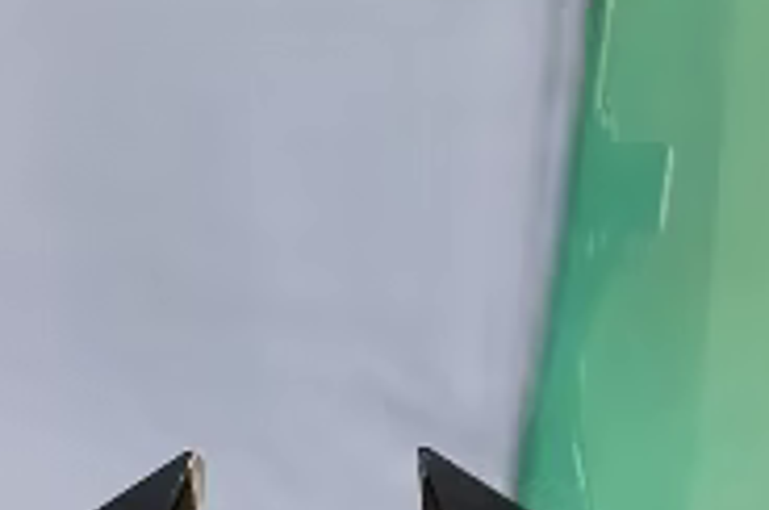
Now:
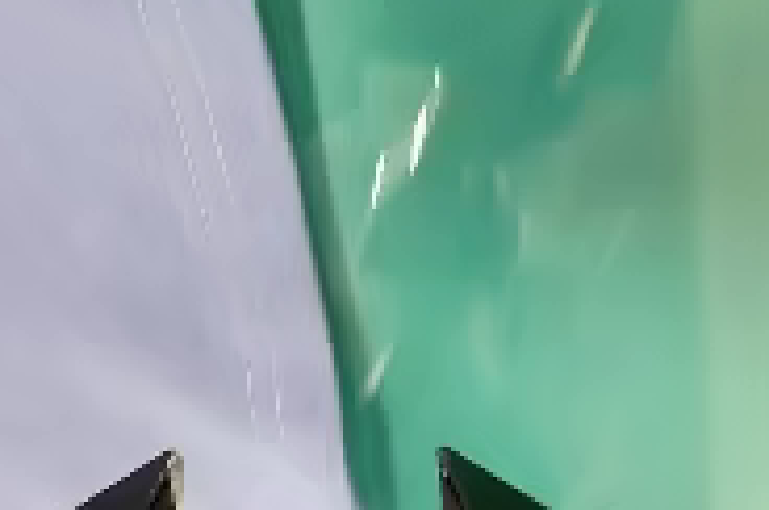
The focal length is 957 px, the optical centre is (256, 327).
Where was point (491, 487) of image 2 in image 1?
on the gripper
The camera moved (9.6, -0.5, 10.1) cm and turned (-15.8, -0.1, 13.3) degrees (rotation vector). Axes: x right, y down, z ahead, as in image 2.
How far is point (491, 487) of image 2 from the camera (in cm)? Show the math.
Match in image 1: it moves with the camera, so can't triangulate
Depth by eye ≈ 15.0 cm
